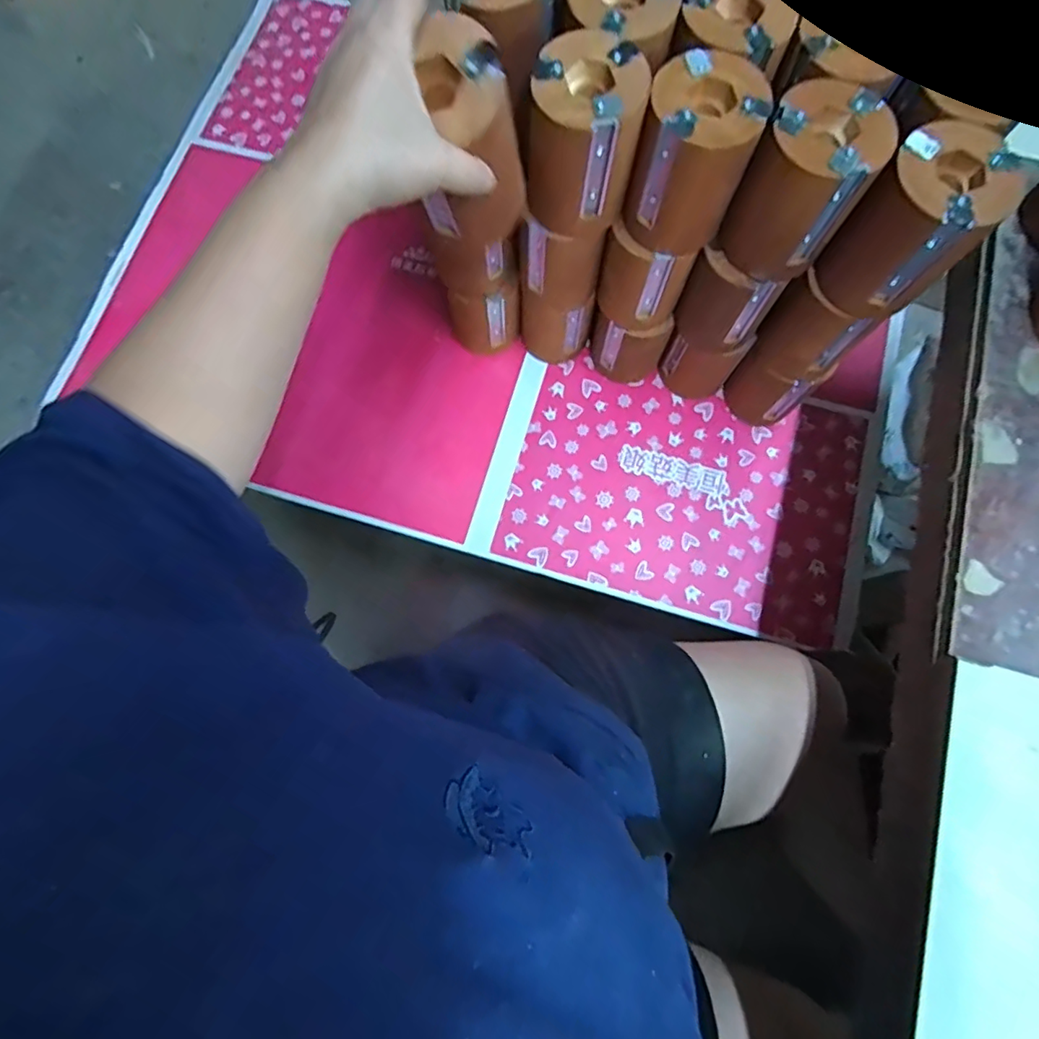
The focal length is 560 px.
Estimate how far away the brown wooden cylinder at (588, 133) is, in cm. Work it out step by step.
Opposite edges: (606, 30), (556, 234)
Real size ≈ 15.8 cm
Apparent size = √((606 − 556)² + (234 − 30)²) = 210 px
Distance from the camera = focal length × real size / apparent size = 560 × 15.8 / 210 = 42.1 cm
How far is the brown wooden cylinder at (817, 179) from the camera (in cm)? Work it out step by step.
Opposite edges: (866, 88), (732, 266)
Real size ≈ 16.2 cm
Apparent size = √((866 − 732)² + (266 − 88)²) = 223 px
Distance from the camera = focal length × real size / apparent size = 560 × 16.2 / 223 = 40.7 cm
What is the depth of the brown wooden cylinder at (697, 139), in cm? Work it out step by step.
Opposite edges: (723, 51), (672, 255)
Real size ≈ 15.5 cm
Apparent size = √((723 − 672)² + (255 − 51)²) = 210 px
Distance from the camera = focal length × real size / apparent size = 560 × 15.5 / 210 = 41.3 cm
